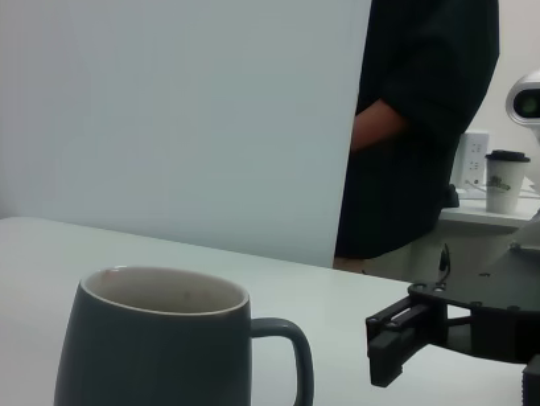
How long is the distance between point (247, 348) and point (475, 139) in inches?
60.36

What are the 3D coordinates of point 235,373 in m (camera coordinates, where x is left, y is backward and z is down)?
(0.016, -0.368, 0.079)

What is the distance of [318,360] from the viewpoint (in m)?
0.57

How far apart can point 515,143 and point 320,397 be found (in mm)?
1527

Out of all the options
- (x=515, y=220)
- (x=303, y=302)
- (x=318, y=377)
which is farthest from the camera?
(x=515, y=220)

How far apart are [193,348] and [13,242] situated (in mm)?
523

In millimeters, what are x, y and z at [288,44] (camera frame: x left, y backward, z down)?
(-19, -863, -168)

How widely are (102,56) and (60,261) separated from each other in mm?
255

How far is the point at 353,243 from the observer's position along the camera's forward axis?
4.738ft

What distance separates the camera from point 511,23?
76.00 inches

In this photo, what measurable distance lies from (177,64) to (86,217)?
20.8cm

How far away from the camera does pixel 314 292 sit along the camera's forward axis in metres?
0.76

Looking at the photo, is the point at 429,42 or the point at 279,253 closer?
the point at 279,253

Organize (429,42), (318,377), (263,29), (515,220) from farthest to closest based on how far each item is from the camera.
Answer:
(515,220) → (429,42) → (263,29) → (318,377)

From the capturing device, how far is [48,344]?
21.17 inches

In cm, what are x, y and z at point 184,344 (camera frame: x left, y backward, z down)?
(3.7, -34.9, 6.2)

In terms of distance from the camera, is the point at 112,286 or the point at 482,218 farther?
the point at 482,218

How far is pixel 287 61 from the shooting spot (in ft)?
2.84

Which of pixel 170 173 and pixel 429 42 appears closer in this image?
pixel 170 173

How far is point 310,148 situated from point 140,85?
202 millimetres

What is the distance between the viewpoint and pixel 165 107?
89.2cm

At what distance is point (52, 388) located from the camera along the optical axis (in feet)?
1.53

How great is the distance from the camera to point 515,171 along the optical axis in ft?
5.60
